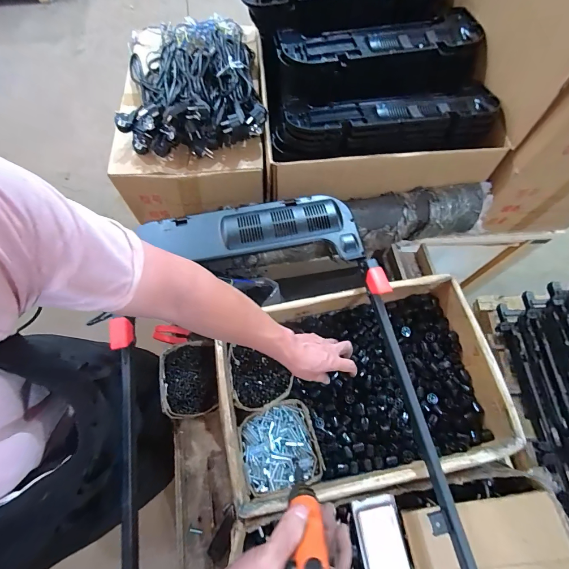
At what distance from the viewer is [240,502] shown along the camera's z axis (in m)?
0.529

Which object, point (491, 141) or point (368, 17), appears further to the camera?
point (368, 17)

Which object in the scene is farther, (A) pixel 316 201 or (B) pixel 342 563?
(A) pixel 316 201

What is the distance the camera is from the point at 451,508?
494mm

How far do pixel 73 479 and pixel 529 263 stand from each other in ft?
7.126

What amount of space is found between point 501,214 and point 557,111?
306 mm

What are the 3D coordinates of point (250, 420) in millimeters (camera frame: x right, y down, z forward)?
(-72, 287, 677)

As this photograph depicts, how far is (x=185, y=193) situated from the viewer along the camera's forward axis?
30.16 inches

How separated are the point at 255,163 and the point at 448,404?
673 mm

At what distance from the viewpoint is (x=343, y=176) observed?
0.722m

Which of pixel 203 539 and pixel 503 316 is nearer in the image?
pixel 203 539

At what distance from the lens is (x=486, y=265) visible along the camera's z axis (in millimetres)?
1166

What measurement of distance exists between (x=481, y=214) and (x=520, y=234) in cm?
28.6

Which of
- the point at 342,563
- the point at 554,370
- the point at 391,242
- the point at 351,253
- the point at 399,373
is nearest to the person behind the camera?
the point at 342,563

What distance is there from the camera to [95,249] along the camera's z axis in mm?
320

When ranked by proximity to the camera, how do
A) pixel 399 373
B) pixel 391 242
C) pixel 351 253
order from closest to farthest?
pixel 399 373
pixel 351 253
pixel 391 242

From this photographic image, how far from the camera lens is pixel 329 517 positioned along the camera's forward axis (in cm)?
40.0

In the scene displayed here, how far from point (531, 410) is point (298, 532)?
139.7 centimetres

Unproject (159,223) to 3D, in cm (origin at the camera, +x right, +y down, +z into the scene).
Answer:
(-26.1, -12.8, 66.7)

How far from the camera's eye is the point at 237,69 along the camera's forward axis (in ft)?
2.399

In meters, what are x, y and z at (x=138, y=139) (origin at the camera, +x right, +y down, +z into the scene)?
(-0.321, -0.318, 0.706)

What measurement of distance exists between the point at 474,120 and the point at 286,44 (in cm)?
47.1

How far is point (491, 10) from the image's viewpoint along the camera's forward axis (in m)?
0.791
